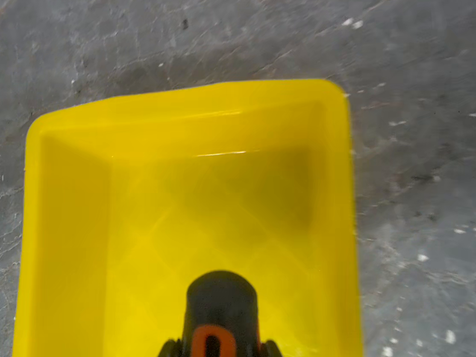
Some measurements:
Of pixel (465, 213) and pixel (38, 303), pixel (38, 303) is higher.
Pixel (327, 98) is 77 millimeters above the counter.
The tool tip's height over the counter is 118 millimeters.
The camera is 215 millimeters above the counter.
